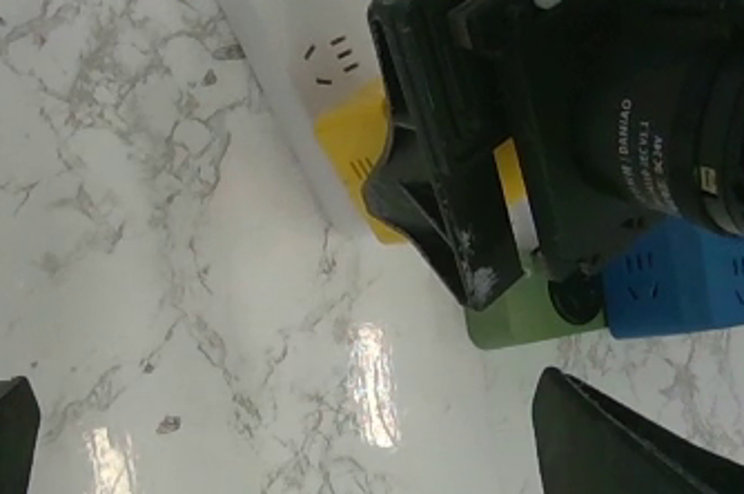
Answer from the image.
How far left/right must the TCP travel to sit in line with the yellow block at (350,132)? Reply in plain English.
Estimate: 2.4 cm to the right.
